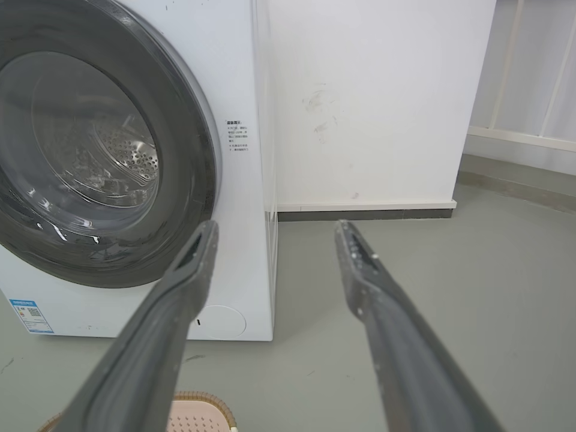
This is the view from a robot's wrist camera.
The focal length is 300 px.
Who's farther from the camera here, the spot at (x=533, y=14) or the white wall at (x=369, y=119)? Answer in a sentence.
Of the spot at (x=533, y=14) and the white wall at (x=369, y=119), the one farther from the camera is the spot at (x=533, y=14).
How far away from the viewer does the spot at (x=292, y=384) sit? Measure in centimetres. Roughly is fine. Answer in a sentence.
The z-distance from the camera to the spot at (x=292, y=384) is 62 centimetres.
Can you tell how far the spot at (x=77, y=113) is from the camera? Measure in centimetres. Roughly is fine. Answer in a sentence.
The spot at (x=77, y=113) sits 48 centimetres from the camera.
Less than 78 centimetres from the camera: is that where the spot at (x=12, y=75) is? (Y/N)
Y
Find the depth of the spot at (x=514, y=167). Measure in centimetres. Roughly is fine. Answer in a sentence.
From where the picture was taken, the spot at (x=514, y=167) is about 148 centimetres away.
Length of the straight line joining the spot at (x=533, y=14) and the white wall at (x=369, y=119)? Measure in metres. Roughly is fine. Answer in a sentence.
A string stretched from the spot at (x=533, y=14) to the white wall at (x=369, y=119) would measure 0.88 metres.
